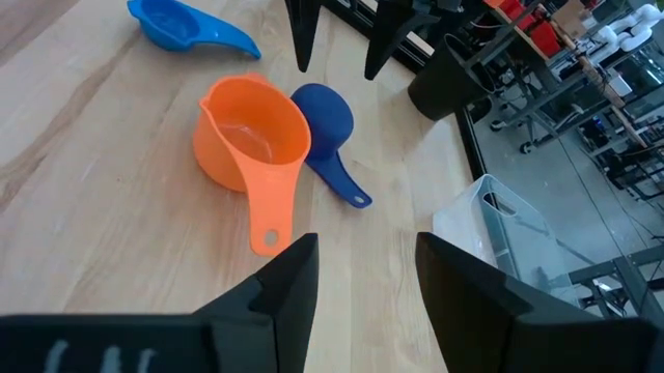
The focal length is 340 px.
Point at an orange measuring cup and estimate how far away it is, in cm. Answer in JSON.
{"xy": [252, 138], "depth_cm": 29.2}
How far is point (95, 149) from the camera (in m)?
0.21
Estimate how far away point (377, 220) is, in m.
0.35
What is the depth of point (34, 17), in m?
0.23
